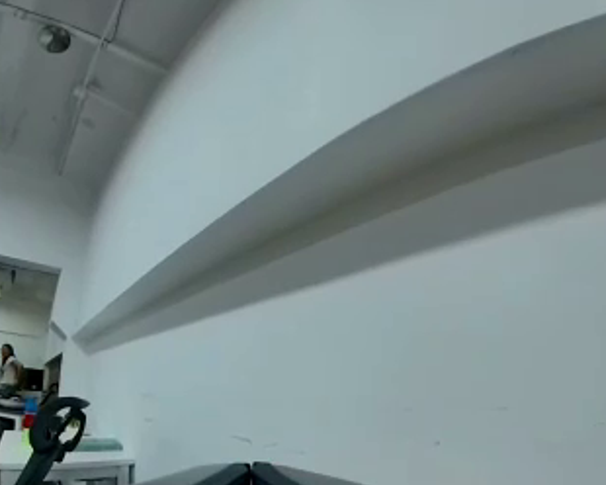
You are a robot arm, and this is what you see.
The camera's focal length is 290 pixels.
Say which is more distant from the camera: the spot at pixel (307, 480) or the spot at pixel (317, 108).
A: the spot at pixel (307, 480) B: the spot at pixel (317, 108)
B
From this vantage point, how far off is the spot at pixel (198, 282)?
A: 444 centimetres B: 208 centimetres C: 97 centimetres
C
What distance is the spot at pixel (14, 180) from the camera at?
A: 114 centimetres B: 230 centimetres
B
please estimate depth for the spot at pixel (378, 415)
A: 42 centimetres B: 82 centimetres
A
